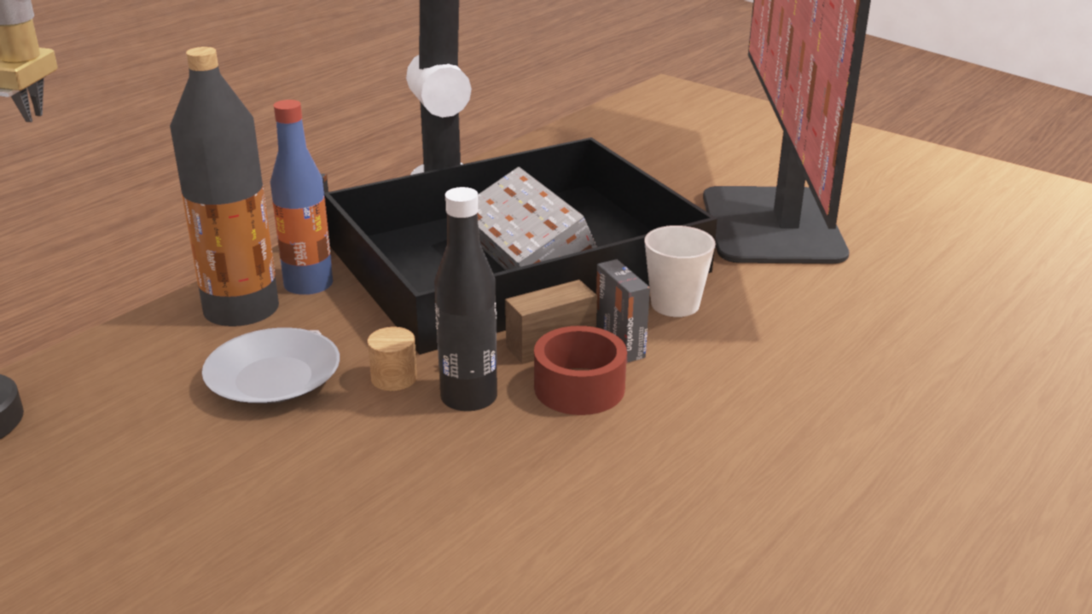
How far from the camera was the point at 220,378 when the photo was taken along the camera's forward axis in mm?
1168

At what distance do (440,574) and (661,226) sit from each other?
26.35 inches

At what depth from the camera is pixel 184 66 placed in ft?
13.949

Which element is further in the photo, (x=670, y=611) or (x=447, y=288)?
(x=447, y=288)

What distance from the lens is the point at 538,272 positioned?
4.136ft

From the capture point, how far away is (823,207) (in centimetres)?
120.5

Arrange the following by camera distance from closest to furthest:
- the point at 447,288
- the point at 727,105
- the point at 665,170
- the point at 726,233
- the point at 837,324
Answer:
the point at 447,288 < the point at 837,324 < the point at 726,233 < the point at 665,170 < the point at 727,105

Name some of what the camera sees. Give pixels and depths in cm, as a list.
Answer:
- cylinder (392,358): 115.0 cm
- box (528,223): 133.9 cm

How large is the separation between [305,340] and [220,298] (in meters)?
0.121

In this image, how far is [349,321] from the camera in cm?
129.2

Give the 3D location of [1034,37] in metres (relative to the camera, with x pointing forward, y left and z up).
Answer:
(4.111, -1.811, 1.001)

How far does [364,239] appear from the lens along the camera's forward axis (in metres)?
1.308

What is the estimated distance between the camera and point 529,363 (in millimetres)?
1217

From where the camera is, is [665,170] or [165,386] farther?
[665,170]

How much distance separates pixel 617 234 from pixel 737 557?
0.611 meters

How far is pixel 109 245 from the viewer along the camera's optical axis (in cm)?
297.6

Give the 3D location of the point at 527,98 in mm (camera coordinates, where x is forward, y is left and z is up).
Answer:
(3965, 66, 746)

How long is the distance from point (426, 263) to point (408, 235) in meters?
0.084
